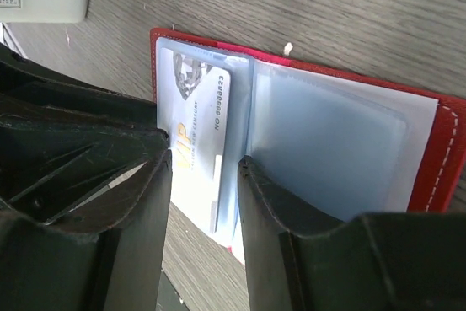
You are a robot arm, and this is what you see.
<question>gripper to the red cover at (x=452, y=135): go left or go right?</question>
<answer>Right</answer>
<question>Is the separation between the white credit card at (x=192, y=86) and the tool tip below 0.05 m?</question>
<answer>Yes</answer>
